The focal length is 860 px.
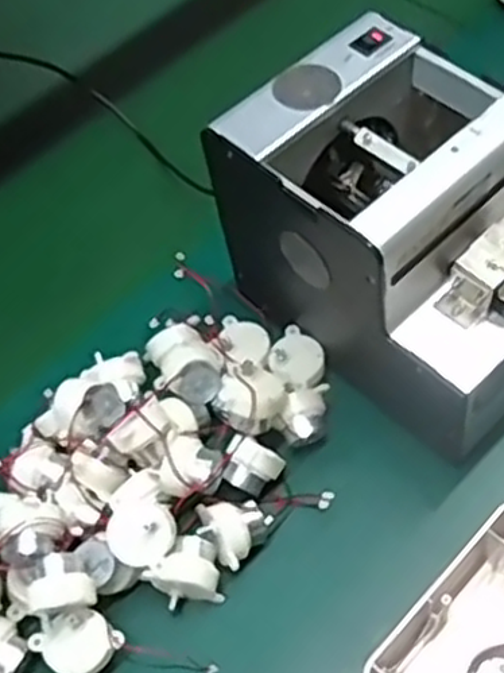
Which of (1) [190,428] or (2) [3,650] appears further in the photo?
(1) [190,428]

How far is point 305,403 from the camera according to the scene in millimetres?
483

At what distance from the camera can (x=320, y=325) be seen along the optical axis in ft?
1.634

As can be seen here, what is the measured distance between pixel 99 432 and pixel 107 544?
0.064 metres

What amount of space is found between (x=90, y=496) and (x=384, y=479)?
161mm

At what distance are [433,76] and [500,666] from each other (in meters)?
0.306

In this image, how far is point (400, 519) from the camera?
1.538 feet

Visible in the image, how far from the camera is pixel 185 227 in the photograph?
2.060 ft

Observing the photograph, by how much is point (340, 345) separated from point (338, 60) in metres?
0.154

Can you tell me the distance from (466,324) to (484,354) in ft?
0.061

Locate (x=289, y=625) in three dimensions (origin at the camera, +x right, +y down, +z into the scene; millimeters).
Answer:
(20, 152, 448)

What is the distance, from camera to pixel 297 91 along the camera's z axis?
0.452 m

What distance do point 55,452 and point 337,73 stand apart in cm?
25.4

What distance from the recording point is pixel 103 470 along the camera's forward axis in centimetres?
48.1

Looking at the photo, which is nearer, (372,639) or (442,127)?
(372,639)

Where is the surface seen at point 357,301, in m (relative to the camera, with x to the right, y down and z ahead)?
(0.055, -0.017, 0.437)

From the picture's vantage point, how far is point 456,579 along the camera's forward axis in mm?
401

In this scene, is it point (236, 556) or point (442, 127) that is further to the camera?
point (442, 127)

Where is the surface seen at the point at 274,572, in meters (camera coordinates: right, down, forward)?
(0.013, 0.127, 0.460)

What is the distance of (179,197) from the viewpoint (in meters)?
0.645

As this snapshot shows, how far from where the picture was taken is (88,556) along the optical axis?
0.448 metres
